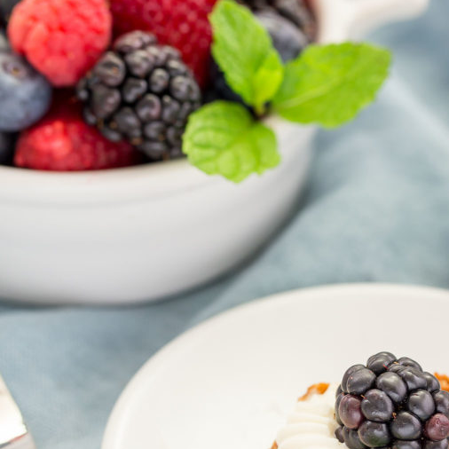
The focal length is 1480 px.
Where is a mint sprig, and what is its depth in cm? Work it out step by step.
Position in the image: (274, 90)
Edges: (185, 134), (386, 50)
Apparent size = √((386 − 185)² + (134 − 50)²) = 218 px
Actual size ≈ 5.5 cm
Distance = focal length × actual size ÷ apparent size = 1480 × 5.5 ÷ 218 = 37.3 cm
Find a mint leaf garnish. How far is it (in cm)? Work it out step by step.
Position in the image: (331, 82)
Edges: (274, 108), (390, 56)
Apparent size = √((390 − 274)² + (108 − 56)²) = 127 px
Actual size ≈ 3.2 cm
Distance = focal length × actual size ÷ apparent size = 1480 × 3.2 ÷ 127 = 37.3 cm
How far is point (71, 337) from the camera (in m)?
0.38
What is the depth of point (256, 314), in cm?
36.6
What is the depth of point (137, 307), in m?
0.40
